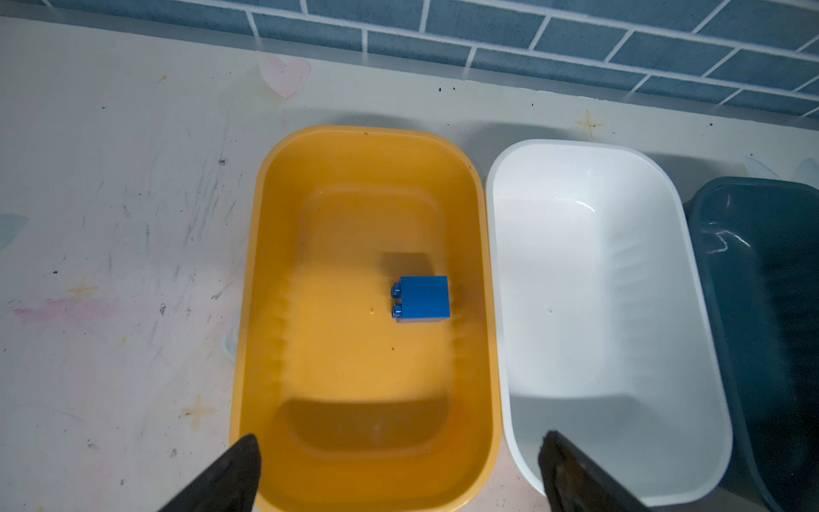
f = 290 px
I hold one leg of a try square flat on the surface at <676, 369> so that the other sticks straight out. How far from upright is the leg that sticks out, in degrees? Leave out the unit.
83

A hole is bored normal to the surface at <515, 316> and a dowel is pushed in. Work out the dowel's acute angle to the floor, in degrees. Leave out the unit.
88

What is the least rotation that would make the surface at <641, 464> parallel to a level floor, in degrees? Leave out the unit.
80

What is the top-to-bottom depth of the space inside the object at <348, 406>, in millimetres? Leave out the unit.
63

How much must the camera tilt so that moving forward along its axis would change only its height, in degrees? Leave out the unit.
19

